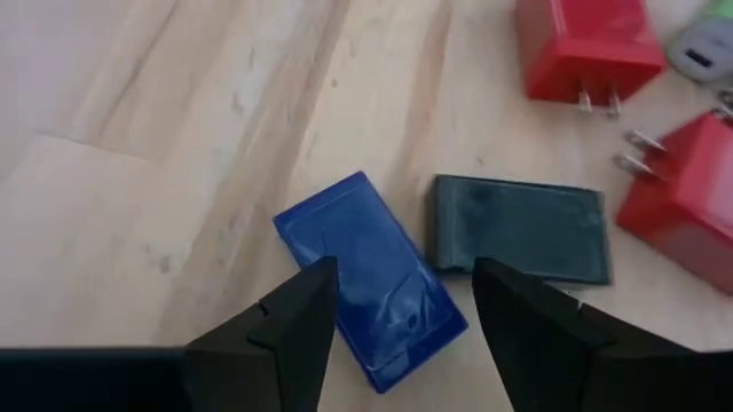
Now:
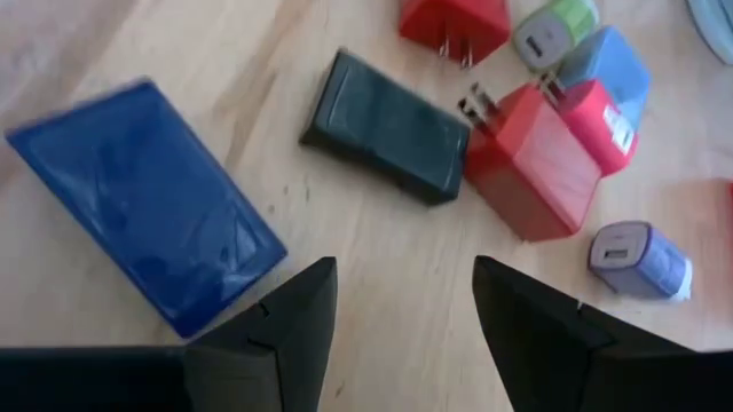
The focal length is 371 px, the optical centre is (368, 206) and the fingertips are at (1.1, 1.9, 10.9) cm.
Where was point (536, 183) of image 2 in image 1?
[732, 236]
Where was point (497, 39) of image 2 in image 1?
[648, 74]
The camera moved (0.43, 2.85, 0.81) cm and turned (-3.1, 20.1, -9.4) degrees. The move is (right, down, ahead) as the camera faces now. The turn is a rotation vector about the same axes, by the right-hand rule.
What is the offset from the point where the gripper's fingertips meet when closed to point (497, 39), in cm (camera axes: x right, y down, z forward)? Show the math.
Same point in image 1: (648, 74)
Lens distortion: small
Without the rotation = (648, 74) rotated by (3.1, -20.1, 9.4) degrees = (499, 107)
Parallax in y = 107 − 39 = 68 px
Pixels from centre = 107 − 206 = -99 px
Depth = (focal length × move down − pixels from centre × move ahead) / parallax = (371 × 2.85 − (-99) × 0.81) / 68 = (1057.35 − (-80.19)) / 68 = 1137.54 / 68 = 16.7 cm
Right of the camera = (x − centre x) × depth / focal length = (497 − 368) × 16.7 / 371 = 5.8 cm
Down from the camera = (y − centre y) × depth / focal length = (39 − 206) × 16.7 / 371 = -7.5 cm
From the fingertips = (right, down, depth) − fingertips = (5.8, -7.5, 16.7) − (1.1, 1.9, 10.9) = (4.7, -9.4, 5.8) cm
Would the fingertips close on that exact spot? no
